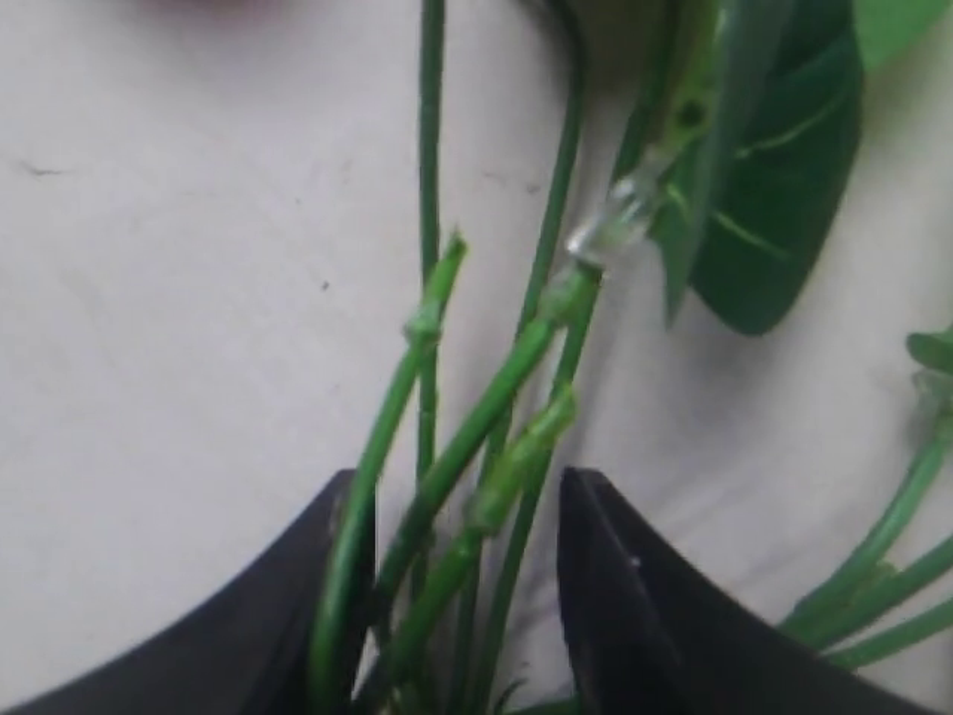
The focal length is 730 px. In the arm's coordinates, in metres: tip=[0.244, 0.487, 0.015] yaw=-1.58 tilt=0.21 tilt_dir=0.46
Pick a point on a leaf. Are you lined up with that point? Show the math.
Leaf: at (891, 26)
Spot straight below the gripper: (478, 486)
Gap right in the picture ≈ 0.062 m
Gap up in the picture ≈ 0.080 m
Picture right, in the arm's axes = (cos(yaw), sin(yaw)) = (cos(-1.58), sin(-1.58)) = (-0.009, -1.000)
Picture up, in the arm's axes = (-sin(yaw), cos(yaw)) = (1.000, -0.009)
Move = gap right × picture right + gap up × picture up = 0.062 × (-0.009, -1.000) + 0.080 × (1.000, -0.009) = (0.079, -0.063) m
New position = tip + move = (0.244, 0.487) + (0.079, -0.063) = (0.323, 0.424) m
Length of the move = √(0.079² + (-0.063)²) = 0.101 m
Lined up (within 0.02 m)? 0.101 ≥ 0.02, so no
